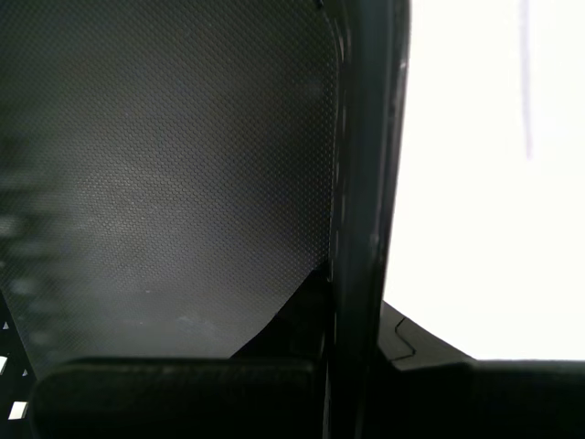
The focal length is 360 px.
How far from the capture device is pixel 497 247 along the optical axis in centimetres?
30.1

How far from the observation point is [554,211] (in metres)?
0.29

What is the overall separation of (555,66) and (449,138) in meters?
0.10

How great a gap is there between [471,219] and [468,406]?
0.973ft

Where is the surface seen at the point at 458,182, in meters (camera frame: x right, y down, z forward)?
(0.132, -0.032, 0.292)

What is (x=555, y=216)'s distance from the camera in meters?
0.29

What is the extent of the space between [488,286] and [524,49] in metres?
0.20

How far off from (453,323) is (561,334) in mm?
87

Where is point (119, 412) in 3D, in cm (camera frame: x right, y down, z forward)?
(-1.9, 2.0, 3.6)

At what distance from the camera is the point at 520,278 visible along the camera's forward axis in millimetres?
300

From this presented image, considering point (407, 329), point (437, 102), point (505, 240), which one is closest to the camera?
point (407, 329)

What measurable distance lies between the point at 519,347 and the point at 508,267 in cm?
7.3

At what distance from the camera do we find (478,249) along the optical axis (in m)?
0.30

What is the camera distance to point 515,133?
0.29 meters

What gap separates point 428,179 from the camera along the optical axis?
0.27 m

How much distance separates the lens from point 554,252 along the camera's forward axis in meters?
0.29

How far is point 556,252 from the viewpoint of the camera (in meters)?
0.29

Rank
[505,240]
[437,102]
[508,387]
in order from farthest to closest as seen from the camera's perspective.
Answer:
1. [505,240]
2. [437,102]
3. [508,387]

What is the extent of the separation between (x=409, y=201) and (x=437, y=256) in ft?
0.24

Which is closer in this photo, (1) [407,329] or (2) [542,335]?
(1) [407,329]

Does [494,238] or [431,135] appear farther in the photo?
[494,238]

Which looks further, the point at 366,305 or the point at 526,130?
the point at 526,130

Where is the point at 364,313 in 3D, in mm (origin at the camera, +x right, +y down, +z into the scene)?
(13, 19, 73)
